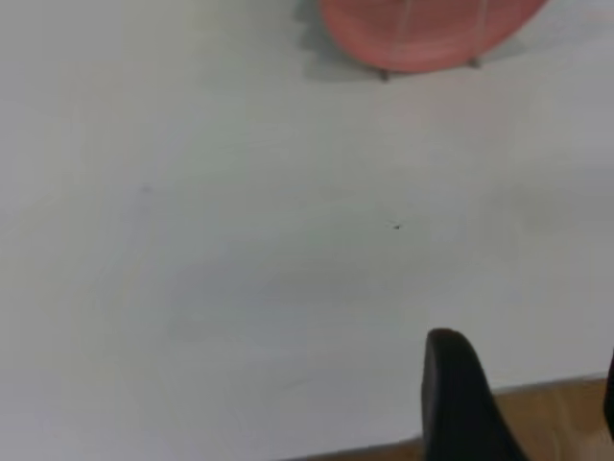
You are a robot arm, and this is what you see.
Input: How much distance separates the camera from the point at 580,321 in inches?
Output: It's roughly 16.7 inches from the lens.
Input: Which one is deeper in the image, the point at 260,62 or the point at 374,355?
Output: The point at 260,62 is the farther one.
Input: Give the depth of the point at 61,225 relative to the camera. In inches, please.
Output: The camera is 19.4 inches from the point at 61,225.
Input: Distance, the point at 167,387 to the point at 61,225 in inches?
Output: 6.8 inches
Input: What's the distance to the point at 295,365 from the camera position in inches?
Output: About 16.8 inches.
